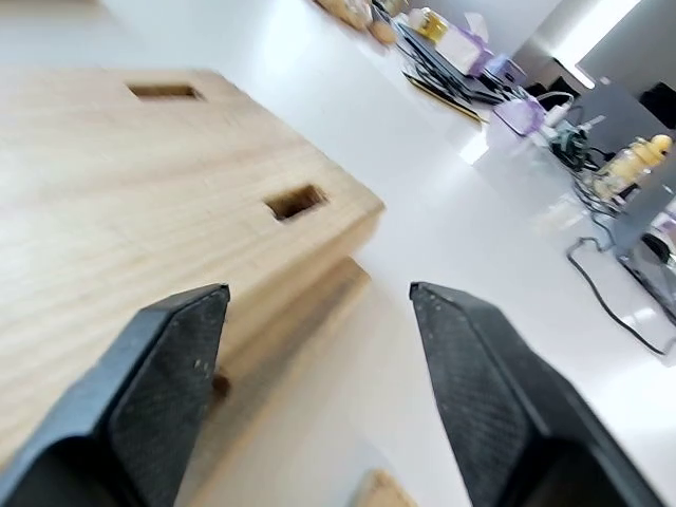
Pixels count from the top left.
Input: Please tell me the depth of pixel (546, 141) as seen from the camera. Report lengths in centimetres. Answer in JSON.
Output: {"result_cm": 96.7}
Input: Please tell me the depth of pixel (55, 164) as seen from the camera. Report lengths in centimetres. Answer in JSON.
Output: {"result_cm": 10.9}
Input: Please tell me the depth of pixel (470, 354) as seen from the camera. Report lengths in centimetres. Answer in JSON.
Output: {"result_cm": 6.7}
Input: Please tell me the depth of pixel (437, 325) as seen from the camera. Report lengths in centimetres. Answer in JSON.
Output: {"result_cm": 8.5}
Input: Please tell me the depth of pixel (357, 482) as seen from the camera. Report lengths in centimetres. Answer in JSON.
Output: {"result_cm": 13.4}
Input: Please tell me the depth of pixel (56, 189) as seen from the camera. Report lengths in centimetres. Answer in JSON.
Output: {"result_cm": 10.4}
